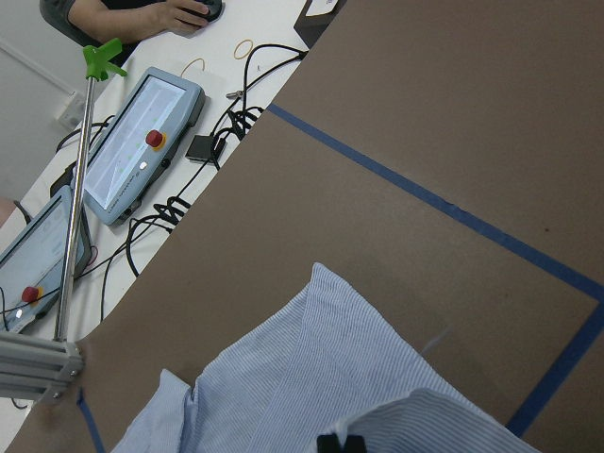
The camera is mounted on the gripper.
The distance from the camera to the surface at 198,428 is forty centimetres.
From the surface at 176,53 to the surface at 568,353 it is ninety-three centimetres.
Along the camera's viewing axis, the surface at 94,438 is forty-six centimetres out.
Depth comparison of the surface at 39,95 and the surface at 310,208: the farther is the surface at 39,95.
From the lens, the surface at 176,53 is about ninety-five centimetres away.
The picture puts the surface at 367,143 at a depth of forty-three centimetres.
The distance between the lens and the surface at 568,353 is twenty-eight centimetres.
